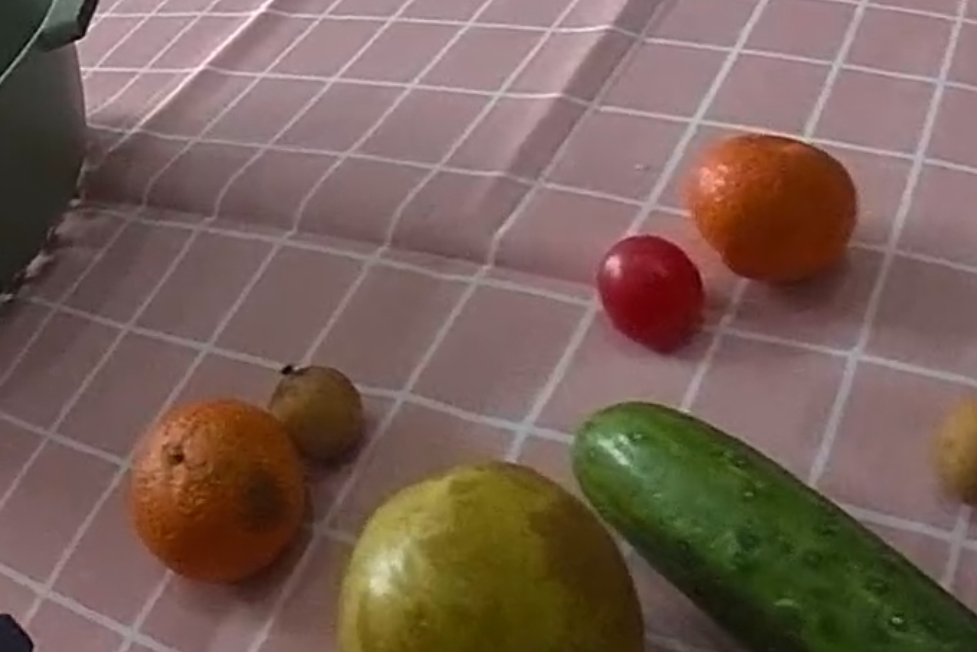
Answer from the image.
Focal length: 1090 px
Prompt: For someone standing in front of the camera and facing it, is the red tomato at (652, 293) to their left or right?
Response: left

Prompt: On which side should I place a label so it sits over the cucumber, right or left?
Response: right

Prompt: If the red tomato at (652, 293) and the cucumber were accidentally swapped, on which side of the red tomato at (652, 293) would the cucumber then be, left or right?
Response: left

Prompt: Taking the top-left corner as the origin, which would have the maximum y pixel coordinate, the cucumber or the red tomato at (652, 293)?
Response: the cucumber

